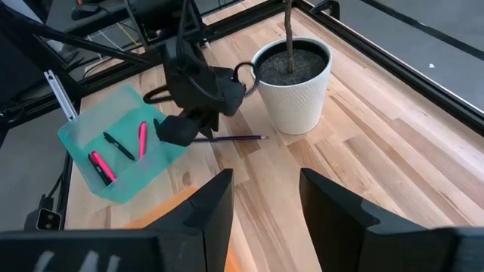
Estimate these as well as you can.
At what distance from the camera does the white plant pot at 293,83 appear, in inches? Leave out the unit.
15.5
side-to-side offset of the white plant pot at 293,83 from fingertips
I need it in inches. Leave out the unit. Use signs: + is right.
2.6
